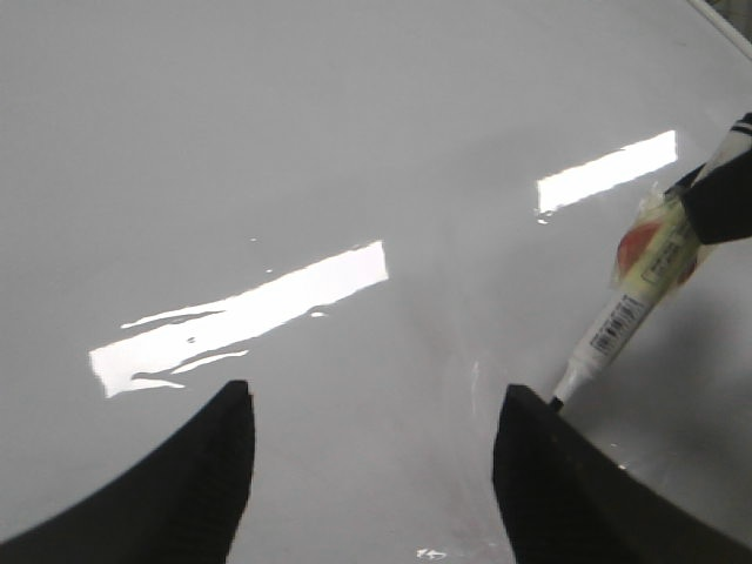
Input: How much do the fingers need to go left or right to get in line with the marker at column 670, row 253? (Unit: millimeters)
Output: right: 110
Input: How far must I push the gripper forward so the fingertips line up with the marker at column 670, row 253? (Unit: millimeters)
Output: 103
